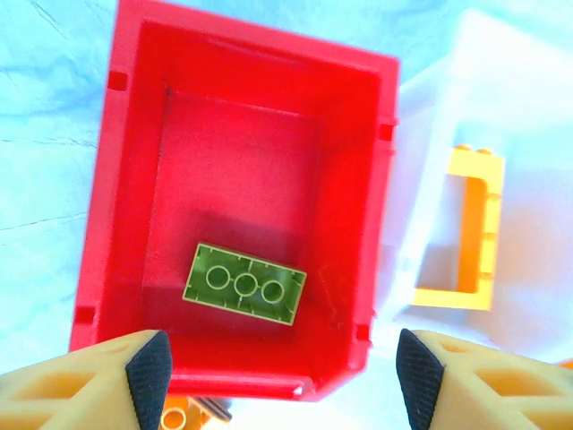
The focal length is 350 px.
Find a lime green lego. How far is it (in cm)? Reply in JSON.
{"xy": [231, 281], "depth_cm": 19.6}
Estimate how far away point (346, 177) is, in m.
0.18
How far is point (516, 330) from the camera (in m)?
0.21
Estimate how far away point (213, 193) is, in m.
0.21
